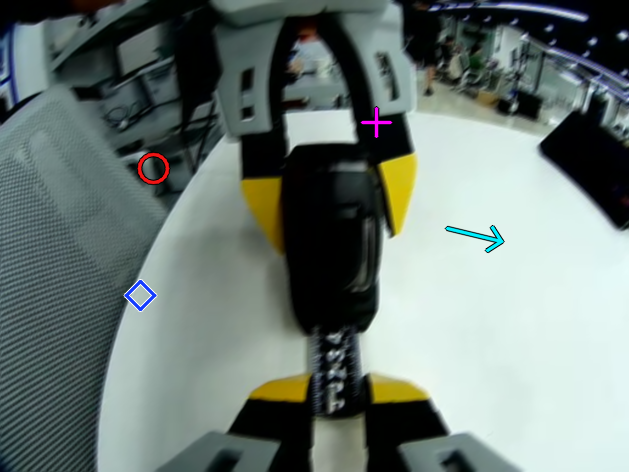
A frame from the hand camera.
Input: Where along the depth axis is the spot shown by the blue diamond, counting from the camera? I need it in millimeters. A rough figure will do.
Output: 165
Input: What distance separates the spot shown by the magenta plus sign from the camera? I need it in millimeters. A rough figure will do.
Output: 115
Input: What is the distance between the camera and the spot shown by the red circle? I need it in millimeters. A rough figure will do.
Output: 1239
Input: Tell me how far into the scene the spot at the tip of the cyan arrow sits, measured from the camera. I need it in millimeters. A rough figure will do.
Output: 178
